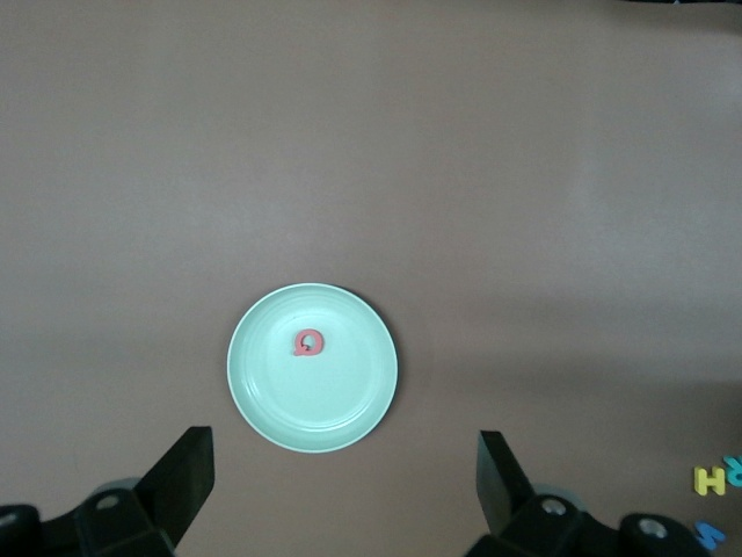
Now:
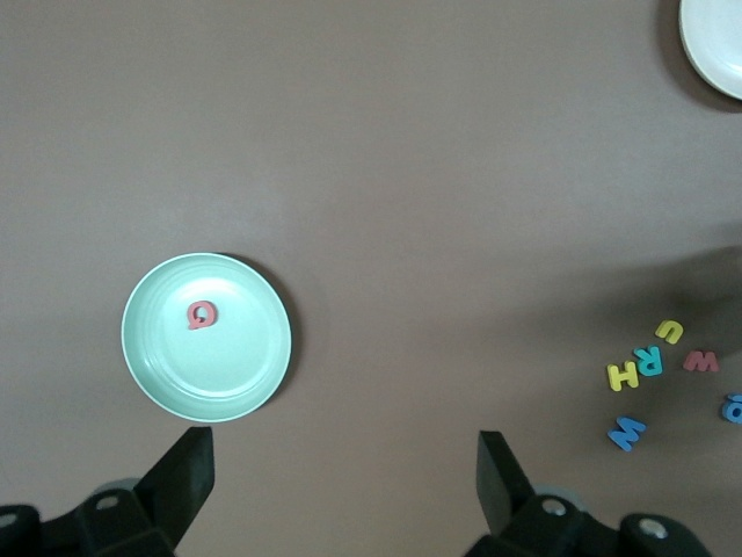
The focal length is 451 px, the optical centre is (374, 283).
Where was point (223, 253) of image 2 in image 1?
[340, 286]
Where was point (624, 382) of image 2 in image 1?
[710, 487]
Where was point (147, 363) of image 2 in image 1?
[246, 385]
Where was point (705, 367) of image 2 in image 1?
out of view
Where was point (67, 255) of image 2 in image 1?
[188, 260]
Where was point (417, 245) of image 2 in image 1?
[531, 315]
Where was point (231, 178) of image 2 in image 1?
[364, 217]
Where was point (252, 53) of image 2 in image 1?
[409, 105]
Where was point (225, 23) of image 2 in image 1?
[390, 73]
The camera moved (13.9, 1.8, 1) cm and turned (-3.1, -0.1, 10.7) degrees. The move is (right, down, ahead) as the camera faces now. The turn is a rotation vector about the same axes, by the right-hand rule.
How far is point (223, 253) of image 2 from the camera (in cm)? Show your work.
Same point in image 1: (340, 286)
Lens distortion: small
Corrected for the turn = (340, 286) rotated by (3.1, 0.1, -10.7) degrees = (340, 268)
Disparity in x = 340 - 223 = 117 px
Pixels from centre = 340 - 374 = -34 px
Depth = (focal length · move right - pixels from centre · move ahead) / disparity = (451 · 13.9 - (-34) · 1) / 117 = (6268.9 - (-34)) / 117 = 6302.9 / 117 = 53.9 cm
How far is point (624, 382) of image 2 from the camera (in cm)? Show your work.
Same point in image 1: (710, 487)
Lens distortion: small
Corrected for the turn = (710, 487) rotated by (3.1, 0.1, -10.7) degrees = (734, 395)
Disparity in x = 734 - 624 = 110 px
Pixels from centre = 734 - 374 = 360 px
Depth = (focal length · move right - pixels from centre · move ahead) / disparity = (451 · 13.9 - 360 · 1) / 110 = (6268.9 - 360) / 110 = 5908.9 / 110 = 53.7 cm
